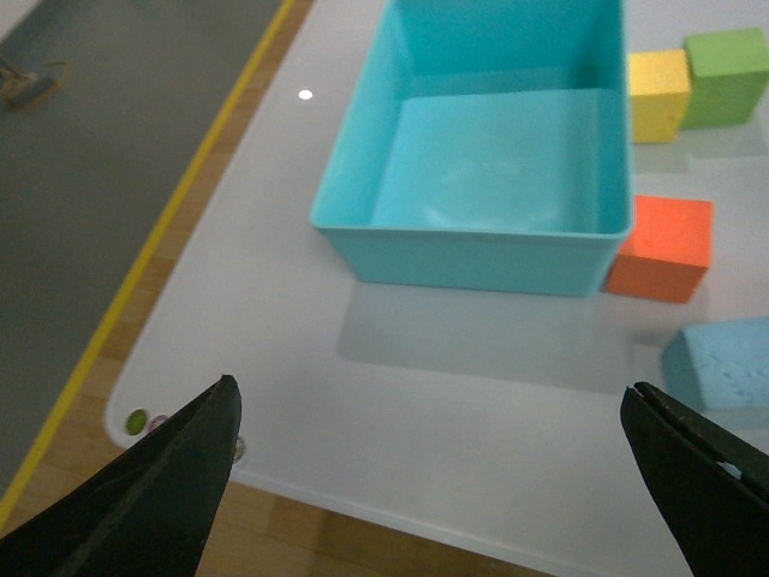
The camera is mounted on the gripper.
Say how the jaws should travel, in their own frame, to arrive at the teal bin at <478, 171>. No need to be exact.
9 centimetres right; 7 centimetres down; 42 centimetres forward
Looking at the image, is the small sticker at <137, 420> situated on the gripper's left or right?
left
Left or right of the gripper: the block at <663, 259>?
right
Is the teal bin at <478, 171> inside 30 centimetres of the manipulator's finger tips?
nope
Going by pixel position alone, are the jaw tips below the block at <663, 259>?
yep
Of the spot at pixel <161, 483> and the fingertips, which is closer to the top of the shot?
the fingertips
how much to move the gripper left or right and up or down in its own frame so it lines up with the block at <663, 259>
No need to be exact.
19 centimetres right; 8 centimetres down
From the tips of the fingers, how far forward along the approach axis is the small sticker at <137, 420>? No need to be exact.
26 centimetres
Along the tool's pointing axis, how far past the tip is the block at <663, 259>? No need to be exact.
23 centimetres
